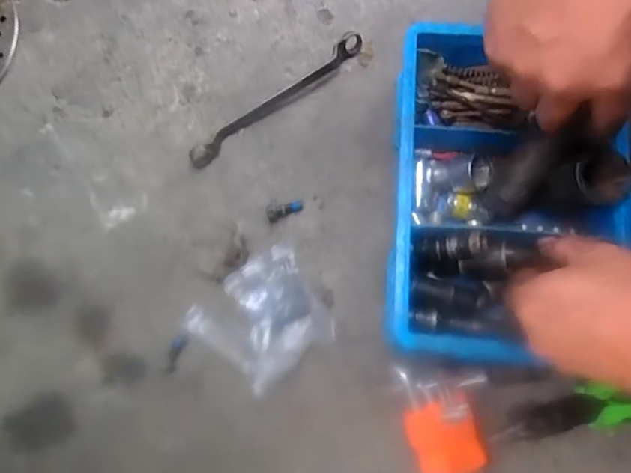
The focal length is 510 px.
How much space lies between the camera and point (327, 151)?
0.466 metres

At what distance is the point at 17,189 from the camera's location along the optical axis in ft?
1.494

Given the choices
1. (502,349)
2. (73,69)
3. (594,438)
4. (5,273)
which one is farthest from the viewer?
(73,69)

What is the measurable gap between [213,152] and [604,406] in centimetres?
38.3

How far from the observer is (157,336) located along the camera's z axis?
42.8 centimetres

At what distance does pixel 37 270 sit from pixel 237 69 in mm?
259

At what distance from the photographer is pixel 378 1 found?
0.503 m

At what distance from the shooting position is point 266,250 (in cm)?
43.7

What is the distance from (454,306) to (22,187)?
0.391 meters

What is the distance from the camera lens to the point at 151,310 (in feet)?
1.423

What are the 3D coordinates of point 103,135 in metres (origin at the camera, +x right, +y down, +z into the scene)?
(-0.197, -0.094, 0.469)

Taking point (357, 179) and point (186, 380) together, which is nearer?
point (186, 380)

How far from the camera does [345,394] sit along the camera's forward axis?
1.327 ft

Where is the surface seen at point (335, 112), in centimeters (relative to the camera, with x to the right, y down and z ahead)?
(1.9, -11.7, 47.7)

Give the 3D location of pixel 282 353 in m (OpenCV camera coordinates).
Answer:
(-0.027, 0.094, 0.407)

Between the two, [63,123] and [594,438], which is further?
[63,123]

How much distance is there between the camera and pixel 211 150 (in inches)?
17.95

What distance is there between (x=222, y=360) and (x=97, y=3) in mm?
373

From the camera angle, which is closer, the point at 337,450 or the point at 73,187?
the point at 337,450

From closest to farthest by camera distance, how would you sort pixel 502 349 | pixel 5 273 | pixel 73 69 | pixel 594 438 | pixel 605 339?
1. pixel 605 339
2. pixel 502 349
3. pixel 594 438
4. pixel 5 273
5. pixel 73 69

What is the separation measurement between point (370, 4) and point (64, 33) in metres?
0.303

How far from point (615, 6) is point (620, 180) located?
145mm

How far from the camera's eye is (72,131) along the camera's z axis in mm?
471
